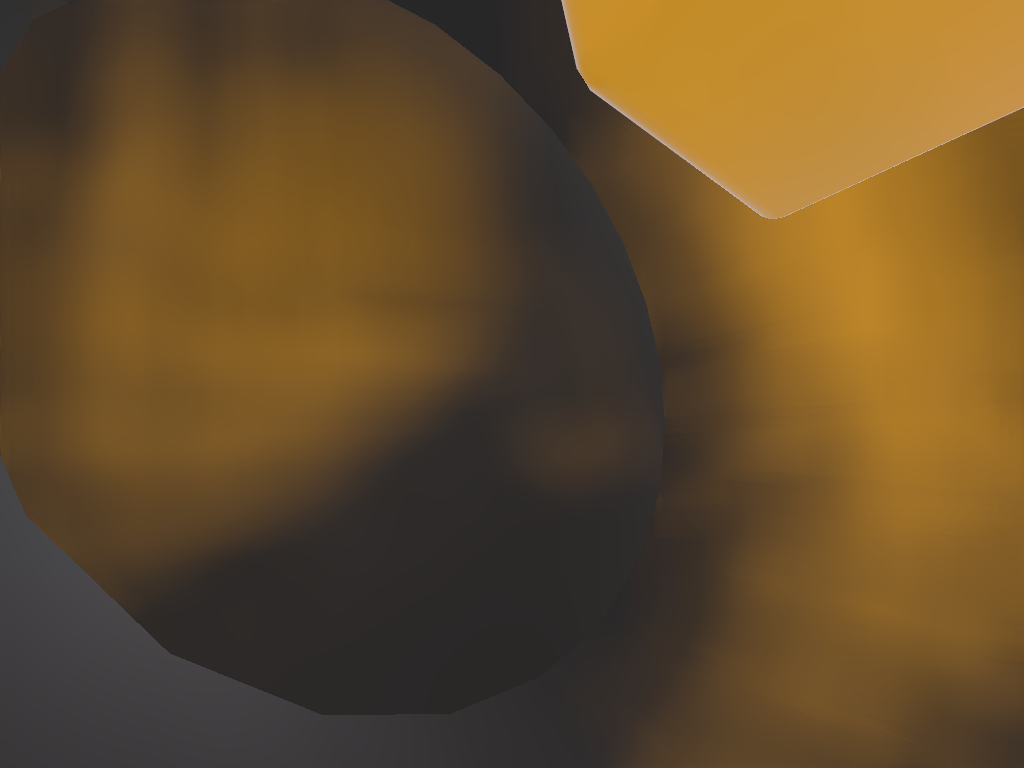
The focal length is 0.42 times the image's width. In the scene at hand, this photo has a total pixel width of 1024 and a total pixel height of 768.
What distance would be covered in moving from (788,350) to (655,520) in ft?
0.121

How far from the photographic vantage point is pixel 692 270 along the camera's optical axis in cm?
8.6

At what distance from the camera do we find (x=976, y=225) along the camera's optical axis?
6.5cm

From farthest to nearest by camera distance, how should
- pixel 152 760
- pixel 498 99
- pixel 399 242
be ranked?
pixel 498 99, pixel 399 242, pixel 152 760

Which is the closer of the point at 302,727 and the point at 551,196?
the point at 302,727

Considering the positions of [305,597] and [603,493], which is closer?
[305,597]

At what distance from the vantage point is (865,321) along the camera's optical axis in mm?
72

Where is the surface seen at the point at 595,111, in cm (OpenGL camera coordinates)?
(1.5, 4.8, -8.0)

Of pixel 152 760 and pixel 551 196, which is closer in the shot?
pixel 152 760

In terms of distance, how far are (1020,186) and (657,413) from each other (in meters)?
0.058

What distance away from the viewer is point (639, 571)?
0.067 m

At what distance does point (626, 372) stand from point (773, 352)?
0.083 ft

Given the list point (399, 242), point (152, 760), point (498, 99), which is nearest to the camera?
point (152, 760)

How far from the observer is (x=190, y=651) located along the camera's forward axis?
0.105 ft

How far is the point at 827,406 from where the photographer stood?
7.1cm

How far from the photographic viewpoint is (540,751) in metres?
0.040

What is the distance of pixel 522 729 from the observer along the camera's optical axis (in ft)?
0.139

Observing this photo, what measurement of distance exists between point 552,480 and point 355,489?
0.027 m

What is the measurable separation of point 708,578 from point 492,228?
2.28 inches

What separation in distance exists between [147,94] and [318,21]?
24 millimetres

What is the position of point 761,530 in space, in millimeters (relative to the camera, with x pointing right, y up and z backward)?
(36, -21, -65)

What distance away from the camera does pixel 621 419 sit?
0.076 metres

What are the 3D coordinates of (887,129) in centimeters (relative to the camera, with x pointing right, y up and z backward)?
(3.0, 2.0, -3.6)
